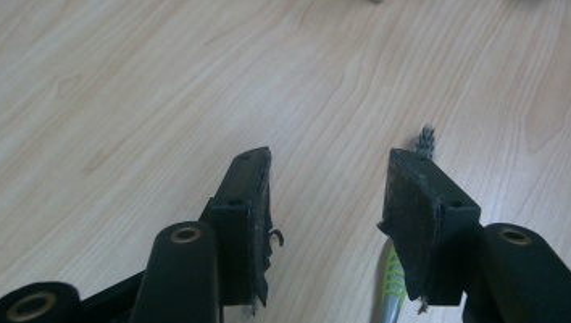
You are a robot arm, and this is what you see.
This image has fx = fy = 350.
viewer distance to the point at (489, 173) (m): 0.207
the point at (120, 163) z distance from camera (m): 0.213
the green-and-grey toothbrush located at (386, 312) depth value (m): 0.169
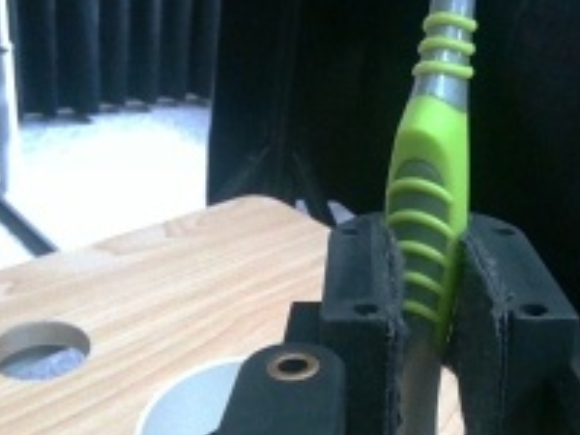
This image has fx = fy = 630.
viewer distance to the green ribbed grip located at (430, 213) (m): 0.097
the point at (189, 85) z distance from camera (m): 2.585
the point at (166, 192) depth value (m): 1.851
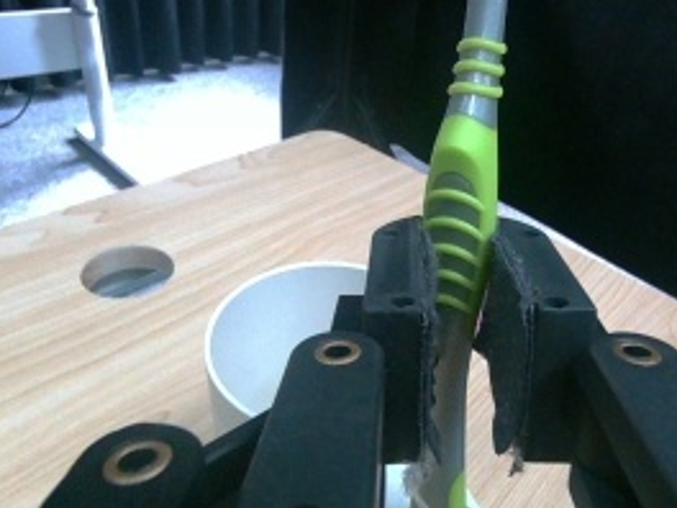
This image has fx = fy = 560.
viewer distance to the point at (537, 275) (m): 0.083
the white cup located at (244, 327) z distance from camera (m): 0.192
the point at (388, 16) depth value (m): 1.353
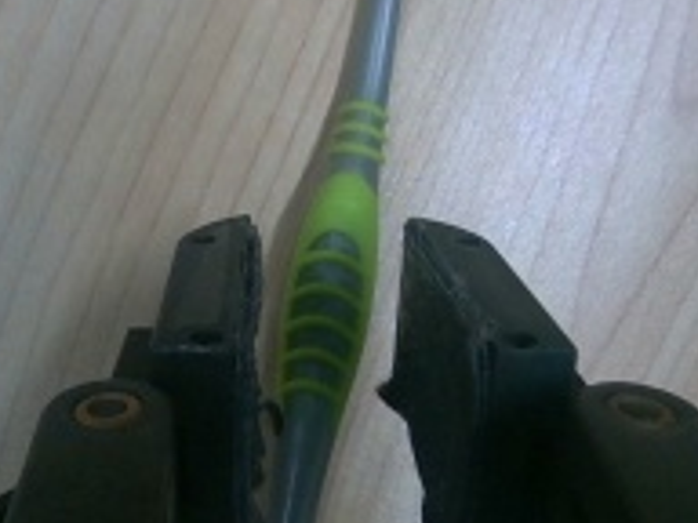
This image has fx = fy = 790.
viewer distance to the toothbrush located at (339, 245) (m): 0.115
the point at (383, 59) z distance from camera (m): 0.128
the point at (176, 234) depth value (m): 0.124
